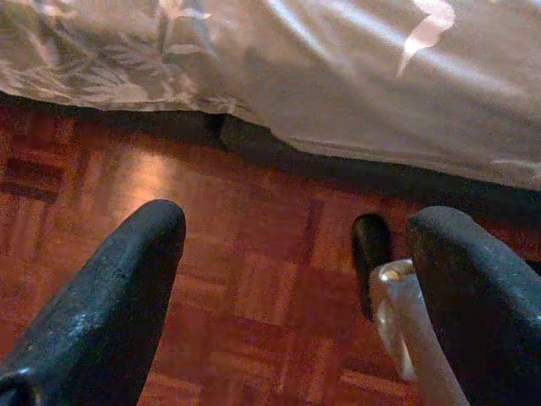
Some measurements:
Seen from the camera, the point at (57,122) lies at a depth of 0.693 metres.
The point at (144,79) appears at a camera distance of 0.287 metres.
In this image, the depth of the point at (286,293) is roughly 0.662 metres.
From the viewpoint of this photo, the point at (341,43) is 0.228 metres away.
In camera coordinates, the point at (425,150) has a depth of 0.292 metres.
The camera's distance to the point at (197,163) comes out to 0.670 metres.
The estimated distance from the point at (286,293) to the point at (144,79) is 0.489 metres.
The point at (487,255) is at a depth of 0.069 metres.
